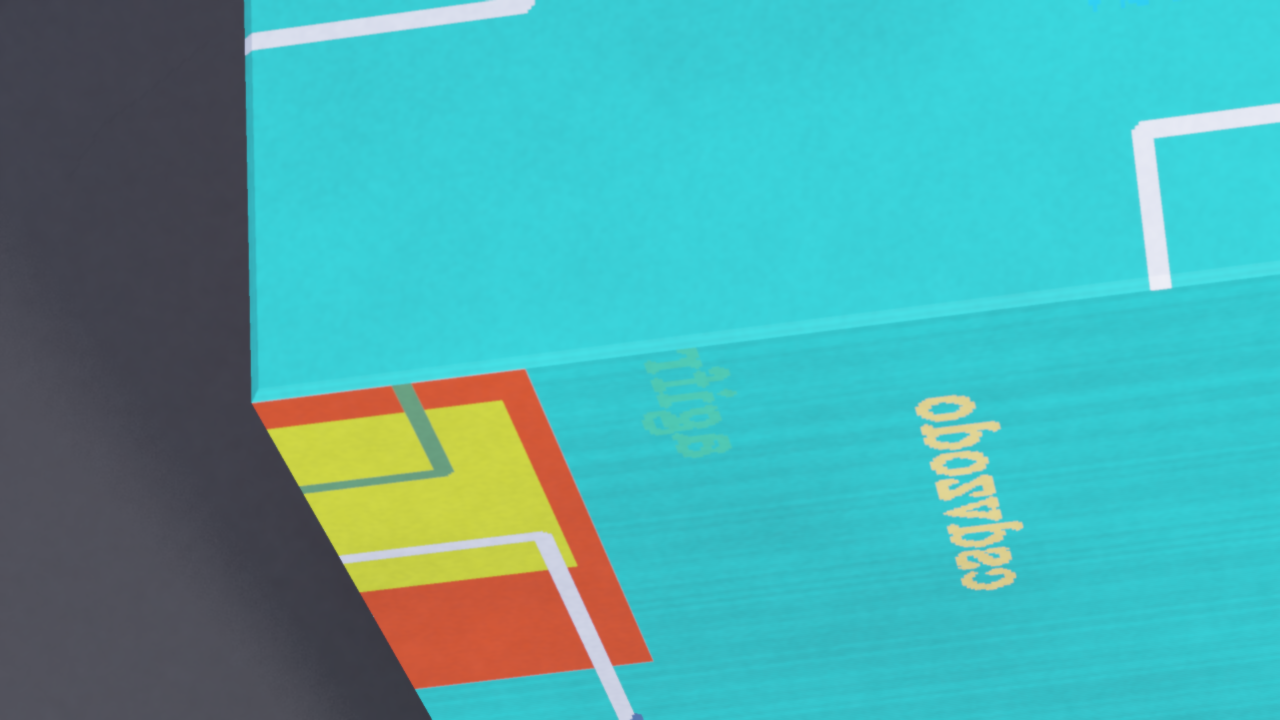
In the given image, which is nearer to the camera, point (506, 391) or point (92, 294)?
point (506, 391)

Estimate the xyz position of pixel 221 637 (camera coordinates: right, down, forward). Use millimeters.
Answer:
(-64, 42, 692)

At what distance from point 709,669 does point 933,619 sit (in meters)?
0.023

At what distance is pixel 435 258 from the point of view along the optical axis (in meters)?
0.374

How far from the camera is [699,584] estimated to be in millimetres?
410

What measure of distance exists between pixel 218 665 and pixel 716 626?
28.1 centimetres

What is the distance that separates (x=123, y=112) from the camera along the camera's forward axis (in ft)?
2.414

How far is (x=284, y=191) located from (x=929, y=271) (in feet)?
0.181

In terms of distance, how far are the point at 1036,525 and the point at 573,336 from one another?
55 mm

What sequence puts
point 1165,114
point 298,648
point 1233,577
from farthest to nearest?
point 298,648 > point 1233,577 > point 1165,114

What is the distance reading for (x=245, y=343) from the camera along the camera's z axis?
2.341ft

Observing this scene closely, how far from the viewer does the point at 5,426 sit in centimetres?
71.4

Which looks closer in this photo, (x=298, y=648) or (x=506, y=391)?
(x=506, y=391)

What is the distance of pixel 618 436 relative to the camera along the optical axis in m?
0.382

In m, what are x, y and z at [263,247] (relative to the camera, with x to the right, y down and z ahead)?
(-0.031, -0.009, 0.377)

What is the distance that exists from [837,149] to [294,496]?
0.337 metres

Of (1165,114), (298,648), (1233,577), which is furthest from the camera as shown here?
(298,648)

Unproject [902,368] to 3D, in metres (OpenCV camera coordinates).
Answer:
(0.022, 0.001, 0.373)

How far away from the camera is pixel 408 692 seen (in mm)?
683

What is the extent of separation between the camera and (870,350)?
37.0cm

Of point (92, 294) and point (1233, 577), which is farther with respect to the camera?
point (92, 294)

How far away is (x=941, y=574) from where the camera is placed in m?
0.411

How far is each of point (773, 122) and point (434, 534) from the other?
1.99 inches
